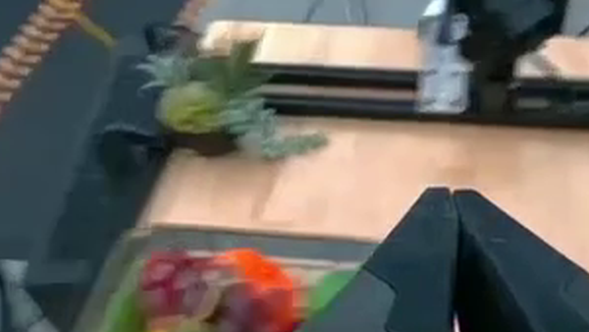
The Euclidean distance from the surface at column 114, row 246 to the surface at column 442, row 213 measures 59 cm.
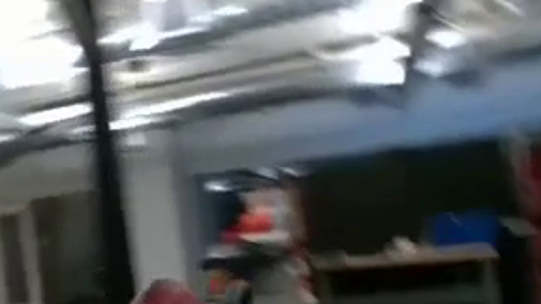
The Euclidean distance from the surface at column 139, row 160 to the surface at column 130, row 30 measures 154 cm.
